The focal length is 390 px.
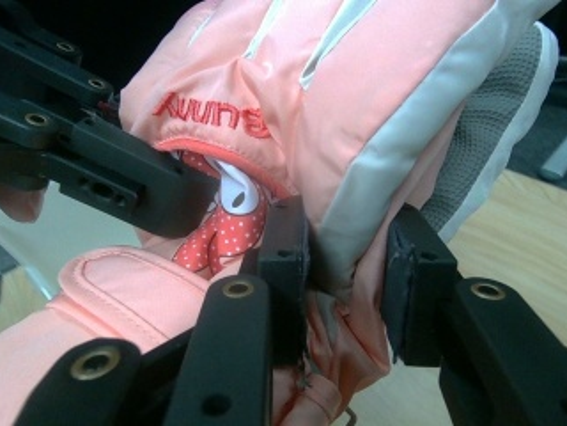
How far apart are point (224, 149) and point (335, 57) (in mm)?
35

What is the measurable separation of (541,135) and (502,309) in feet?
5.618

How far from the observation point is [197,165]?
10.4 centimetres

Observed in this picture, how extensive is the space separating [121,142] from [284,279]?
0.194ft

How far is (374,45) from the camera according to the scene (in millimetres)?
81

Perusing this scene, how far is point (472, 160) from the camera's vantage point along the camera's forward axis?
0.123 m

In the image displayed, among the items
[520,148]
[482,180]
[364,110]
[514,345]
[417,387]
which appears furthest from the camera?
[520,148]

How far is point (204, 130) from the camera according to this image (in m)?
0.103

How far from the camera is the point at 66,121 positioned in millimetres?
97

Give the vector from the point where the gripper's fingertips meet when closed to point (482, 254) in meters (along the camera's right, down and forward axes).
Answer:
(0.191, 0.036, 0.274)

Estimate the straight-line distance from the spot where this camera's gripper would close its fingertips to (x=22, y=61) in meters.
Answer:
0.111

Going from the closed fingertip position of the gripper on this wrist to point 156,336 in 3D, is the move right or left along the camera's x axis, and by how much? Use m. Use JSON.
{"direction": "left", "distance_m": 0.039}

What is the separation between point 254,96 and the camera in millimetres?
104

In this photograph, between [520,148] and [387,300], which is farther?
[520,148]

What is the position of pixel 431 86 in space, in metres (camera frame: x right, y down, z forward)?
(0.029, -0.025, 0.073)

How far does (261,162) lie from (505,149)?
83 mm

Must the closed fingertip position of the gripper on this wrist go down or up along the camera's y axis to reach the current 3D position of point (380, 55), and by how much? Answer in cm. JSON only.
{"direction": "up", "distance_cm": 3.9}

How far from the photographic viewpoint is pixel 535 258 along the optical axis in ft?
1.220

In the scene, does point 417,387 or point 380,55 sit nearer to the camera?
point 380,55

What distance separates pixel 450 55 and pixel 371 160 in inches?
0.98

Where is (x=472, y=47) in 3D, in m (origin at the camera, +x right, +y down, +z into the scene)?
(0.036, -0.032, 0.072)

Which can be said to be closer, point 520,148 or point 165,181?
point 165,181

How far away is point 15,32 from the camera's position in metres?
0.132

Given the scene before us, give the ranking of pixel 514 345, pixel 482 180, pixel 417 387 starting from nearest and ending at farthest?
pixel 514 345
pixel 482 180
pixel 417 387

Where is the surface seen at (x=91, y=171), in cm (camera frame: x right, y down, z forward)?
(-5.0, -1.1, 10.4)

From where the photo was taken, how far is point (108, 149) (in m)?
0.102

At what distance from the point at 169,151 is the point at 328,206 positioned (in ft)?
0.144
